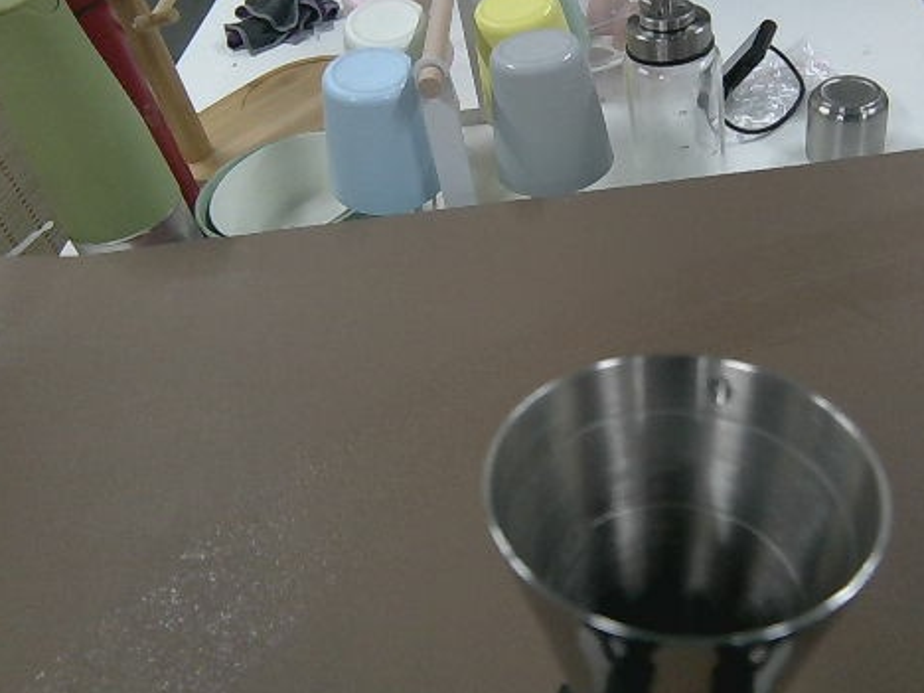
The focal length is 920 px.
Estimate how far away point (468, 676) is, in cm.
31.4
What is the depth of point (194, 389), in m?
0.43
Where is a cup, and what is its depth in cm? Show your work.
Location: (551, 147)
Edge pixels: (495, 122), (597, 102)
Apparent size = sqrt((597 - 495)^2 + (122 - 102)^2) = 104 px
Physical size ≈ 6.1 cm
Depth = focal length * physical size / apparent size = 920 * 6.1 / 104 = 54.0 cm
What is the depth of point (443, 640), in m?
0.33
